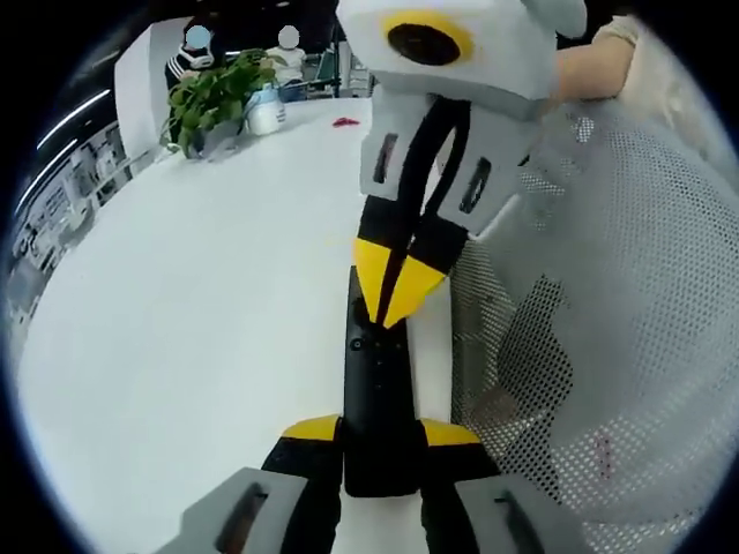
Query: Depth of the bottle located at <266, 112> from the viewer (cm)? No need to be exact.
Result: 45
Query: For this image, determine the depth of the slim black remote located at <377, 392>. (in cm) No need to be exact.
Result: 12
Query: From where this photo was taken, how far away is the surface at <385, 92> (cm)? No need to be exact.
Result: 9
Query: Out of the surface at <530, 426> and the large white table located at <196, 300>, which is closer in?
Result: surface at <530, 426>
